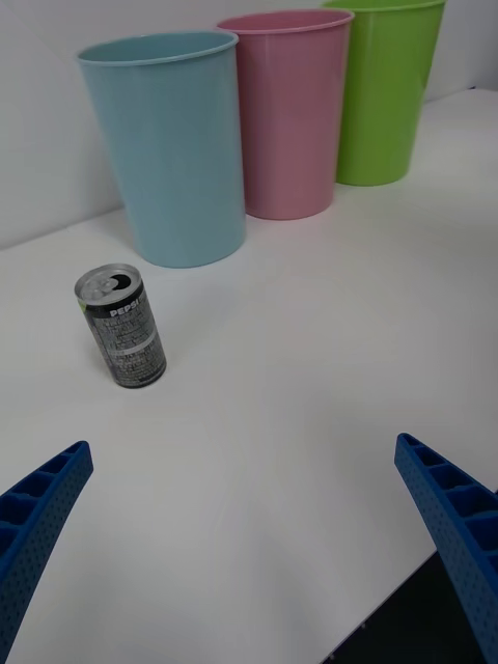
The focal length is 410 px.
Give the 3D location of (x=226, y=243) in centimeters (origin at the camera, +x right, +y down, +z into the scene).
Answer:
(-2.6, -11.3, 50.7)

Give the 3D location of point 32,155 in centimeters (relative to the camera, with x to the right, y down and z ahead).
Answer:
(-28.2, -23.6, 53.1)

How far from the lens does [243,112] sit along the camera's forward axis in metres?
0.488

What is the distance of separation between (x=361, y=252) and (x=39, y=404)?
39.1 cm

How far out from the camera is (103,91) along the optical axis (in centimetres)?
37.7

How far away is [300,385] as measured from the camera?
355mm

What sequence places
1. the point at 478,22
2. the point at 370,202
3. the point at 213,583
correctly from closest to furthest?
the point at 213,583
the point at 370,202
the point at 478,22

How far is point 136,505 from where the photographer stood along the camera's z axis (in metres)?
0.286

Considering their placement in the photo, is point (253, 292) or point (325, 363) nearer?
point (325, 363)

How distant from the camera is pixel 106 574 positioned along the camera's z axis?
0.256 meters

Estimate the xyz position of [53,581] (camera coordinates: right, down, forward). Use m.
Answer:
(-0.123, 0.156, 0.255)

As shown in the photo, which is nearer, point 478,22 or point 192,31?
point 192,31

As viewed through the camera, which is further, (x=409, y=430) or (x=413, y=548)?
(x=409, y=430)

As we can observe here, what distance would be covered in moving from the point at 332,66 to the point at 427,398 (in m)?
0.379

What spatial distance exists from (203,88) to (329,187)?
251mm

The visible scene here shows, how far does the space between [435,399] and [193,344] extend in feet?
0.738

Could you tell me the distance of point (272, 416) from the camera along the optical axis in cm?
33.3

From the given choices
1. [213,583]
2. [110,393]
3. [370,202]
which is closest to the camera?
[213,583]

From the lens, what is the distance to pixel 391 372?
356mm

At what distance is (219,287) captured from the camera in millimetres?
475

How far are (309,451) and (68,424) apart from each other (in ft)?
0.666

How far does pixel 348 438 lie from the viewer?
31.3cm

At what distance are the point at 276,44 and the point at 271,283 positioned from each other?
0.822 ft
